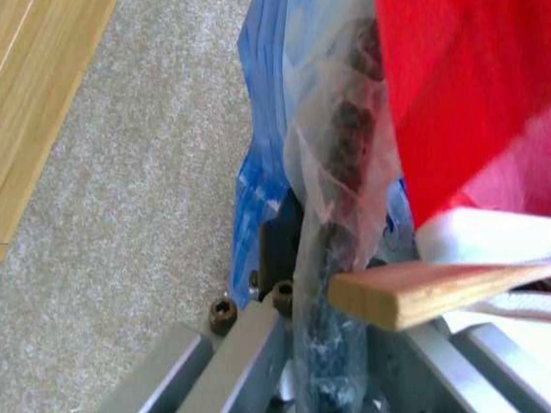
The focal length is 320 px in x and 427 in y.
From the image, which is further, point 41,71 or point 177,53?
point 177,53

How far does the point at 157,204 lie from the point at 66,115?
0.15 meters

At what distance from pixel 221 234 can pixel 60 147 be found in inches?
8.50

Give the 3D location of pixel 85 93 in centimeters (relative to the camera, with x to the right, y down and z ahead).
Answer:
(-23.7, -10.5, 38.6)

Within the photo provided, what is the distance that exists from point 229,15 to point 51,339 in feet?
1.18

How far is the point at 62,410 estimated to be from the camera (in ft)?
1.13

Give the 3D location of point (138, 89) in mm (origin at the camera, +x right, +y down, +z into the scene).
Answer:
(-169, -109, 386)

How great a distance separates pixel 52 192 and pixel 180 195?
158mm

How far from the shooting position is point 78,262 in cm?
36.3

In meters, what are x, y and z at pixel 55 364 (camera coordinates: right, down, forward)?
(-0.254, 0.137, 0.350)

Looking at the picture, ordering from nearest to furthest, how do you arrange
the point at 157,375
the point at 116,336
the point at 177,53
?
the point at 157,375 → the point at 116,336 → the point at 177,53

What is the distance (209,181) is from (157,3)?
0.616ft

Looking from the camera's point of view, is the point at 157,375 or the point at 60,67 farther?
the point at 60,67

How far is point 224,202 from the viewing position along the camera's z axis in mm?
369

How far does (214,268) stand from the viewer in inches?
14.18

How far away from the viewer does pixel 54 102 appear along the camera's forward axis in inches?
14.20

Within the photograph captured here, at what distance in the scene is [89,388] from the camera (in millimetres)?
346

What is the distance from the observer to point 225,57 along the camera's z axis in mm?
390

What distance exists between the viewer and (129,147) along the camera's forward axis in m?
0.38

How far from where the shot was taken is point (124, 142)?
379 mm

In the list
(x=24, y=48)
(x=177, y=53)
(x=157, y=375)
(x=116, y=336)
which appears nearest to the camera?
(x=157, y=375)

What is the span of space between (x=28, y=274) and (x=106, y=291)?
0.10 m
